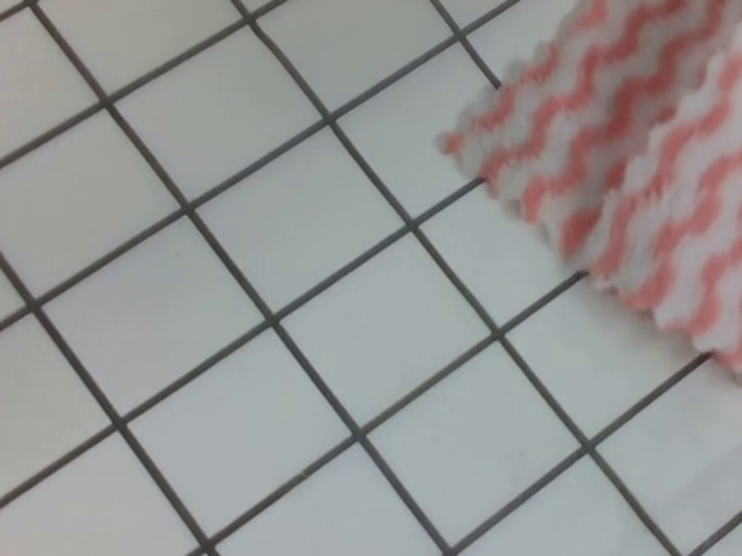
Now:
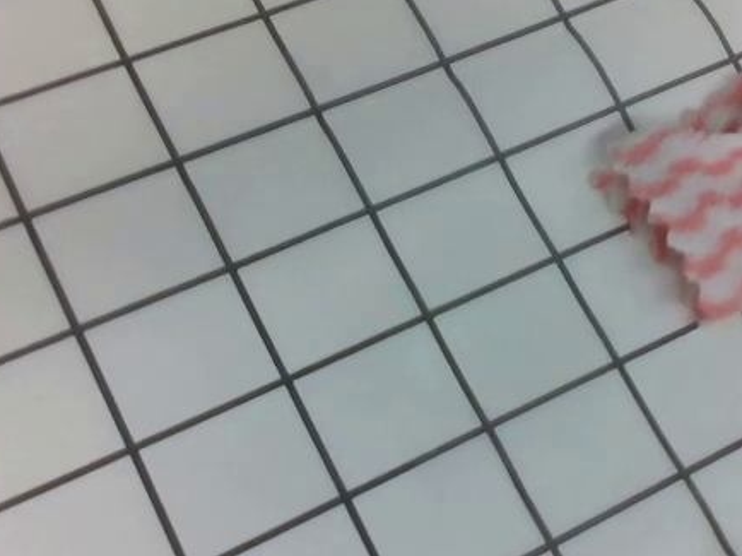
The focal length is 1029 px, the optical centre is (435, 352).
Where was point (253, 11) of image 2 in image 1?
[24, 0]
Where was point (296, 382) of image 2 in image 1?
[135, 423]
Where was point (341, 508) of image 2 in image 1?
out of view
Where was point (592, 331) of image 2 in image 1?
[465, 304]
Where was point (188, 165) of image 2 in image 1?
out of view
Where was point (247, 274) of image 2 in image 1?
[59, 308]
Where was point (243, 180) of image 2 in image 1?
[40, 199]
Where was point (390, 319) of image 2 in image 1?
[233, 330]
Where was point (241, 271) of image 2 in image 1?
[53, 305]
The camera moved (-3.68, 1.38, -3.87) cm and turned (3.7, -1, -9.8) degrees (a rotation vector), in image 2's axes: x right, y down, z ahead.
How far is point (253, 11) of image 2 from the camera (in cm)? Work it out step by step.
Same point in image 1: (24, 0)
Lens distortion: small
Corrected for the turn = (24, 0) rotated by (-3.7, 1, 9.8) degrees = (111, 13)
Shift in x = 111 - 253 = -142 px
Pixels from centre = 111 - 435 = -324 px
Depth = (focal length * move right - pixels from centre * move ahead) / shift = (1029 * (-3.68) - (-324) * (-3.87)) / (-142) = (-3786.72 - 1253.88) / (-142) = -5040.6 / (-142) = 35.5 cm
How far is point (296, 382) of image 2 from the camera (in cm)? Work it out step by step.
Same point in image 1: (135, 423)
Lens distortion: small
Corrected for the turn = (135, 423) rotated by (-3.7, 1, 9.8) degrees = (140, 439)
Shift in x = 140 - 296 = -156 px
Pixels from centre = 140 - 435 = -295 px
Depth = (focal length * move right - pixels from centre * move ahead) / shift = (1029 * (-3.68) - (-295) * (-3.87)) / (-156) = (-3786.72 - 1141.65) / (-156) = -4928.37 / (-156) = 31.6 cm
